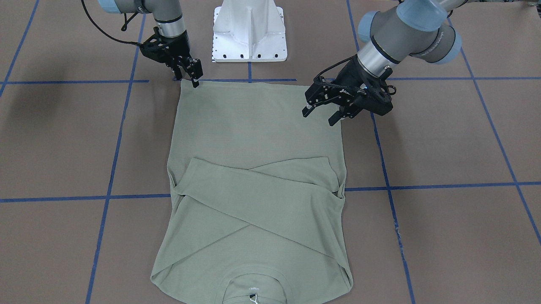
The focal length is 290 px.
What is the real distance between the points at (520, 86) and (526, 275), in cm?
66.1
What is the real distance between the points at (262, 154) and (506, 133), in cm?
81.0
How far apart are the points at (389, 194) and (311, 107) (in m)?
0.385
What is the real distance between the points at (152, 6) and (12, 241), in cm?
70.0
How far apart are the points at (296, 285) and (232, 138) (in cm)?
45.3
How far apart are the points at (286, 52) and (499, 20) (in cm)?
90.9
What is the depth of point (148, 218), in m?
0.787
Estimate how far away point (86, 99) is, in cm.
93.8
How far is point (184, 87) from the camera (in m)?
0.963
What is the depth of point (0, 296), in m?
0.700
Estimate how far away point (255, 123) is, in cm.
92.2
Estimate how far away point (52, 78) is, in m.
0.967
